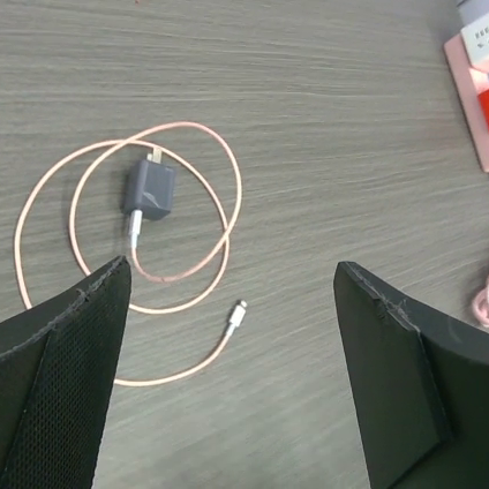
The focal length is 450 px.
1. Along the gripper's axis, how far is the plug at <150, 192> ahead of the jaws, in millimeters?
128mm
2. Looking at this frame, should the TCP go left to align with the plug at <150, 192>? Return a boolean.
true
